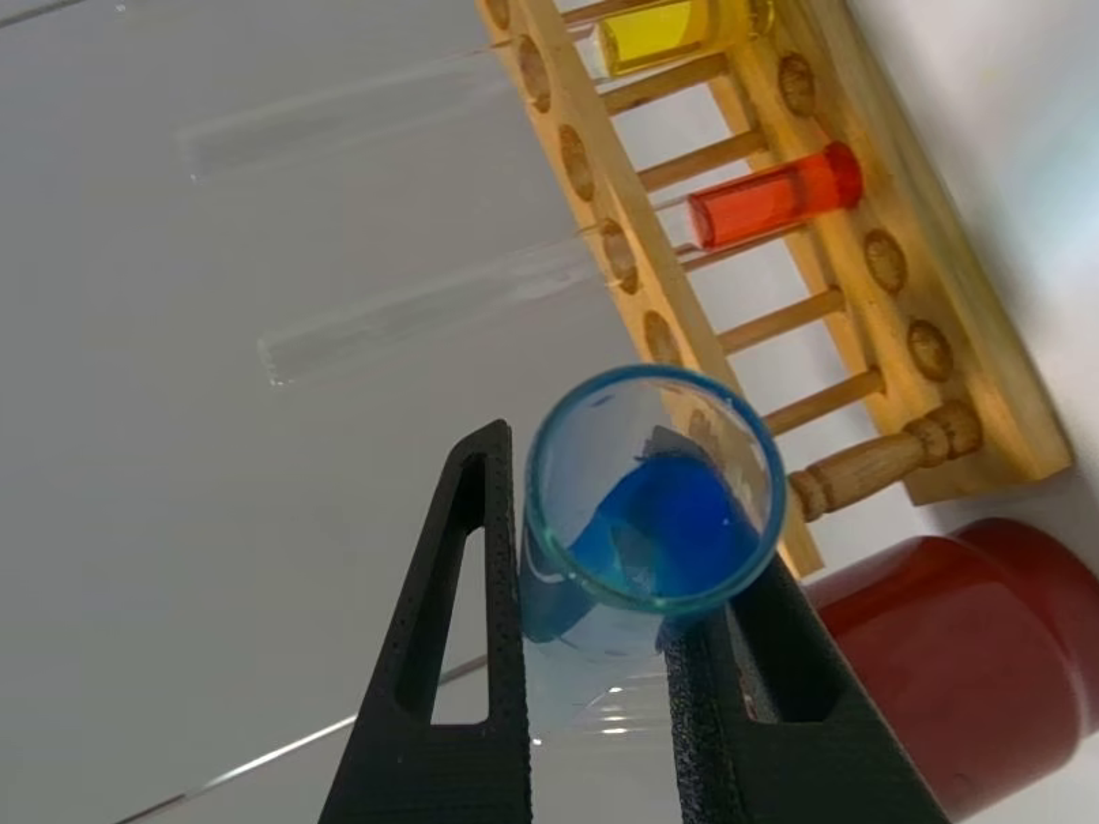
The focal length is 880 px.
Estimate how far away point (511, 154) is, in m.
0.471
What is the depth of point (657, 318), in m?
0.253
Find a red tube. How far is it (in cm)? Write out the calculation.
Pixel: (805, 188)
Opposite edges: (693, 222), (859, 169)
Apparent size = √((859 - 693)² + (222 - 169)²) = 174 px
Actual size ≈ 5.2 cm
Depth = focal length · actual size / apparent size = 880 · 5.2 / 174 = 26.3 cm
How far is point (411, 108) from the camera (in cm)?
46.8
